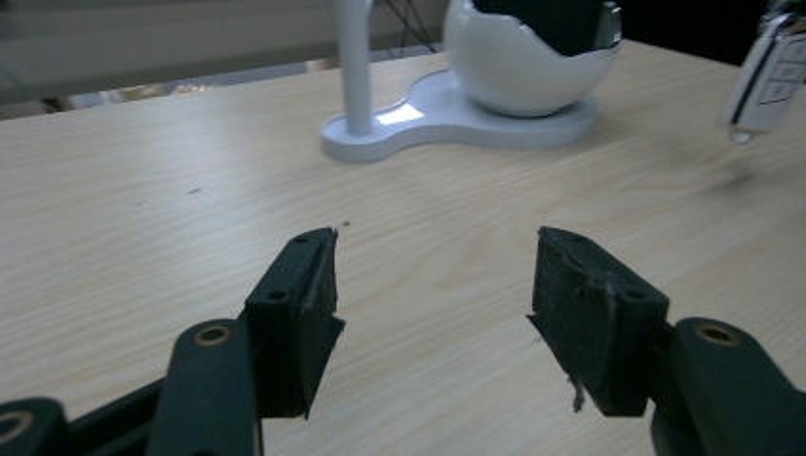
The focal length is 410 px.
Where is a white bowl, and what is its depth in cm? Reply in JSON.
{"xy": [525, 80], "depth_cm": 29.4}
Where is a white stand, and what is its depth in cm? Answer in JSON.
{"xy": [434, 116], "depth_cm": 33.1}
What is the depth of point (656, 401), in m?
0.070
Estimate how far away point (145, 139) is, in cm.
33.0
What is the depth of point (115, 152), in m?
0.312
